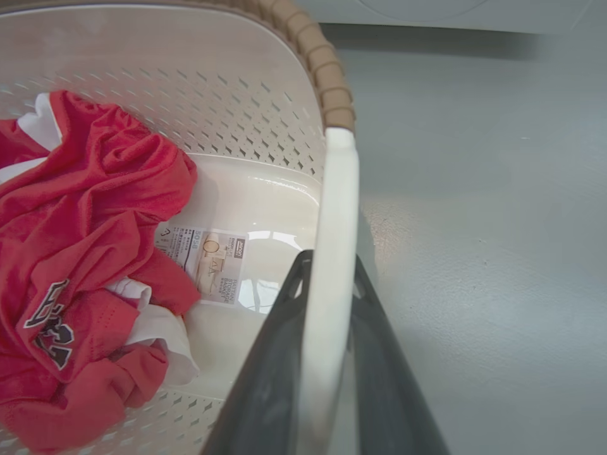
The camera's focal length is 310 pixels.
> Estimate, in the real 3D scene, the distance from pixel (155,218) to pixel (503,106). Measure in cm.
25.6
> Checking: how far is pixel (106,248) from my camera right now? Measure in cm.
18.6
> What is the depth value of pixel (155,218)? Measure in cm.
21.4
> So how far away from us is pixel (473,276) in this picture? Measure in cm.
20.0
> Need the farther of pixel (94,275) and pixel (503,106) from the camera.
pixel (503,106)
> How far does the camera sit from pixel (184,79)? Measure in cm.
19.4
